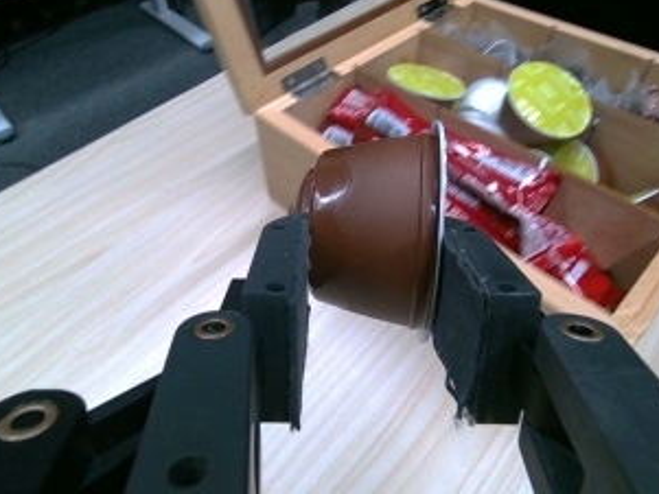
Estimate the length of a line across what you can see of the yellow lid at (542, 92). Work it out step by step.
Real span ≈ 5.4 cm
Edges: (517, 67), (582, 132)
Apparent span = √((582 − 517)² + (132 − 67)²) = 92 px
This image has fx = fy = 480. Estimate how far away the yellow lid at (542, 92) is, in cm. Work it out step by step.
Distance from the camera = focal length × real span ÷ apparent span = 480 × 5.4 ÷ 92 = 28.2 cm
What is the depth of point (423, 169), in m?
0.105
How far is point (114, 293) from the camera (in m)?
0.298
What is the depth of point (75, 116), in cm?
155.8
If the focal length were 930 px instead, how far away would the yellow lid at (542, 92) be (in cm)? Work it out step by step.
Distance from the camera = focal length × real span ÷ apparent span = 930 × 5.4 ÷ 92 = 54.6 cm
